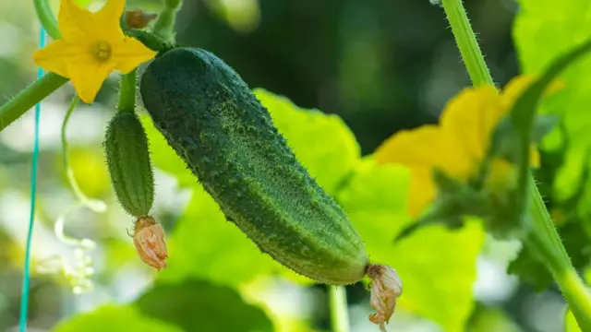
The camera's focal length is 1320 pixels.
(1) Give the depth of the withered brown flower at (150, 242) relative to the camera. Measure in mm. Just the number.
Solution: 495
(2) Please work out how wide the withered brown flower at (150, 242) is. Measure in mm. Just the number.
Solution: 11
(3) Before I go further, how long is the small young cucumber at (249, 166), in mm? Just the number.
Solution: 112
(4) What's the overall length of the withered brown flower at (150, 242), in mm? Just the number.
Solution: 21
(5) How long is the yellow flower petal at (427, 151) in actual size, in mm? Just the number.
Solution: 28
